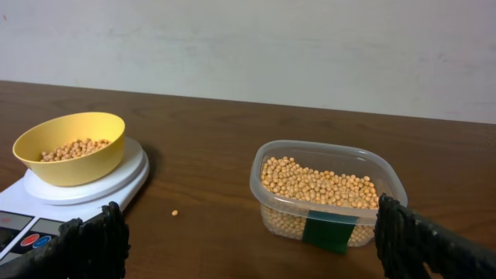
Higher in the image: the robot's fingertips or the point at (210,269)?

The robot's fingertips.

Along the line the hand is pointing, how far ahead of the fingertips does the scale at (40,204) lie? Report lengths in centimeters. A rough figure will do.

16 centimeters.

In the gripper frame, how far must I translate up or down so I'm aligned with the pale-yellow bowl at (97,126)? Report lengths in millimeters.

Down: 61 millimeters.

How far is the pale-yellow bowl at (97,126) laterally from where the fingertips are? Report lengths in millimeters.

Left: 212 millimeters.

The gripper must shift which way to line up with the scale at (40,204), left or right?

Left.

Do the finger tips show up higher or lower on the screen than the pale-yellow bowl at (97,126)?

Lower.

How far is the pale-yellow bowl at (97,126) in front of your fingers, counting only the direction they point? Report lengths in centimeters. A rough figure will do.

26 centimeters.

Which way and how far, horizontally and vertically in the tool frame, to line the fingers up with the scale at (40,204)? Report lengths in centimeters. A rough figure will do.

Left: 24 centimeters and down: 12 centimeters.

